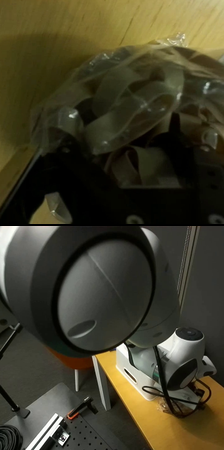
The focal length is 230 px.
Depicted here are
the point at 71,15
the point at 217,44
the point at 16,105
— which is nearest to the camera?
the point at 71,15

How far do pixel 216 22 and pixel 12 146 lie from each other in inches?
10.65

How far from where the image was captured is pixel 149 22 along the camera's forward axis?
0.747 ft

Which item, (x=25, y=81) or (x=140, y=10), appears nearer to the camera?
(x=140, y=10)

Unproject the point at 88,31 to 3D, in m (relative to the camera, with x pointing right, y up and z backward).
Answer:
(-0.023, 0.081, -0.229)

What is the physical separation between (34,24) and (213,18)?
0.566 ft

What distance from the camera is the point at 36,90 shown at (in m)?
0.255

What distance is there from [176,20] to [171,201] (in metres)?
0.188

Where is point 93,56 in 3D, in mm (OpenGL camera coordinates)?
(-20, 58, -241)

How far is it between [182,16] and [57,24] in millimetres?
121

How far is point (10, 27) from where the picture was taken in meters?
0.222

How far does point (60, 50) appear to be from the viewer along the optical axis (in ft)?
0.774

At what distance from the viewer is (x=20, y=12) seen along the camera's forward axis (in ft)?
0.710

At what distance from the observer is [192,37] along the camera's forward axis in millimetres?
236

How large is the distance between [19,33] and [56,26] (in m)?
0.040

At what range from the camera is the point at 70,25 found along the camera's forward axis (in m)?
0.225

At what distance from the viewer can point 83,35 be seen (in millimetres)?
230

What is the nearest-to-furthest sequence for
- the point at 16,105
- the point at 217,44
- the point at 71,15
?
the point at 71,15
the point at 217,44
the point at 16,105

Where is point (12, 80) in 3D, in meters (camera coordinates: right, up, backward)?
(-0.112, 0.036, -0.248)

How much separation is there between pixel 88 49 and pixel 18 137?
0.147 meters

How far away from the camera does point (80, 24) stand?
22.5 centimetres

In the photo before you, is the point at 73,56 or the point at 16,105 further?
the point at 16,105

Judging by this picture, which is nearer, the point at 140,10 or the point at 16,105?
the point at 140,10
